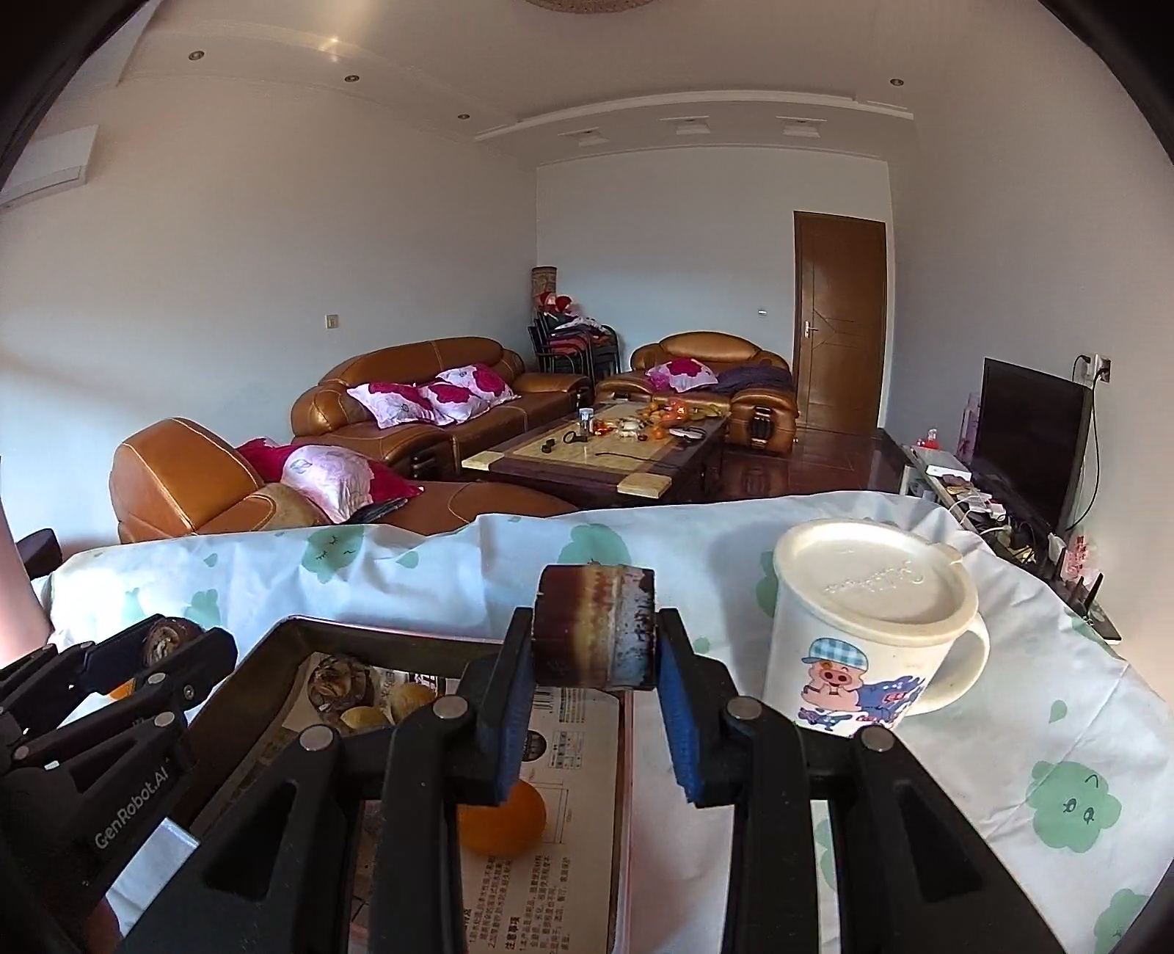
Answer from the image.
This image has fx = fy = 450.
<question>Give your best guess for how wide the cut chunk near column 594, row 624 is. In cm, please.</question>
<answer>3.0 centimetres</answer>
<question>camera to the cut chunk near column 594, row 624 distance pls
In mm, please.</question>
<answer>106 millimetres</answer>
